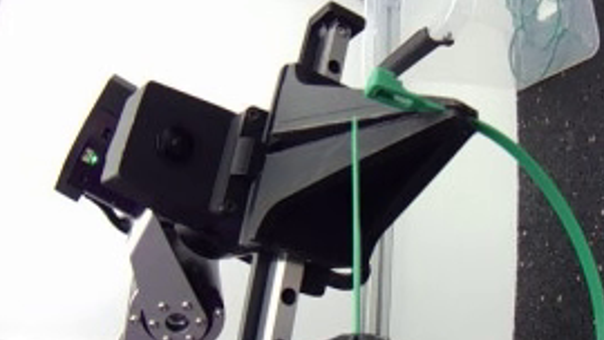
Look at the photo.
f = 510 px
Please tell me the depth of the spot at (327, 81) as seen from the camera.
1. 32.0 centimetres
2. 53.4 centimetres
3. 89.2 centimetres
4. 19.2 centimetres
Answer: 4.
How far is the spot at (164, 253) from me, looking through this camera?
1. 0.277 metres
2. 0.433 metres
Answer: 1.
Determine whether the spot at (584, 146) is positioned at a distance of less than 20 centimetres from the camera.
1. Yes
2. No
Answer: 2.
